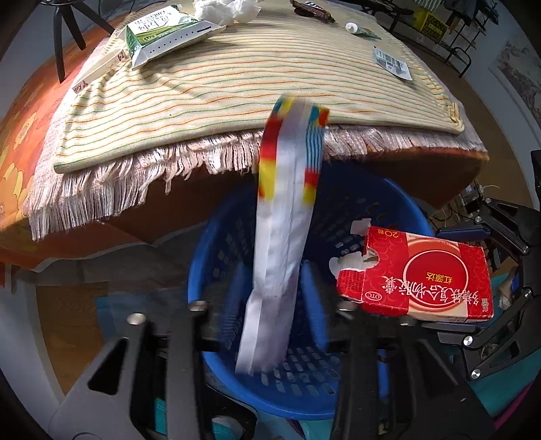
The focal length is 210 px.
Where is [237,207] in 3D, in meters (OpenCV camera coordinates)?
(-0.029, -0.005, 0.174)

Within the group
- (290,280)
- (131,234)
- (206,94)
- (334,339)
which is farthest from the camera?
(131,234)

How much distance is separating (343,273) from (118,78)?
26.3 centimetres

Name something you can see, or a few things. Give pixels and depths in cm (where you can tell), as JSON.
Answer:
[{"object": "blue perforated basket", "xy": [216, 264], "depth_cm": 16.7}, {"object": "barcode label", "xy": [392, 64], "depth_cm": 20.1}, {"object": "box", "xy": [422, 281], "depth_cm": 11.8}, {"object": "small tube", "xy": [360, 29]}, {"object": "green-and-white packet", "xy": [162, 30]}, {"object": "dark candy wrapper", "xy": [312, 8]}]

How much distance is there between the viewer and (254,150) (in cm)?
12.2

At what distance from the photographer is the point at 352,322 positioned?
6.6cm

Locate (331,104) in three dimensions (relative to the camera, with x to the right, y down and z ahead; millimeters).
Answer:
(48, -87, 144)

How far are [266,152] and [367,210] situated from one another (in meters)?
0.18

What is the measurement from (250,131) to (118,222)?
0.15 meters

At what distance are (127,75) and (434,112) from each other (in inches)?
14.06

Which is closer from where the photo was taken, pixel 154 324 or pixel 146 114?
pixel 154 324

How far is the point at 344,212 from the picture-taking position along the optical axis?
270mm

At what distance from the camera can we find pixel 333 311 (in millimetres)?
74

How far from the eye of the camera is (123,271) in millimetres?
357

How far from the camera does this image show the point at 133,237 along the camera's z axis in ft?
0.69

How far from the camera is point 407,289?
11.7 cm

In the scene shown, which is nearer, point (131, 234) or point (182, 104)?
point (182, 104)

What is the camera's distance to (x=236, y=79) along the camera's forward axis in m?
0.14
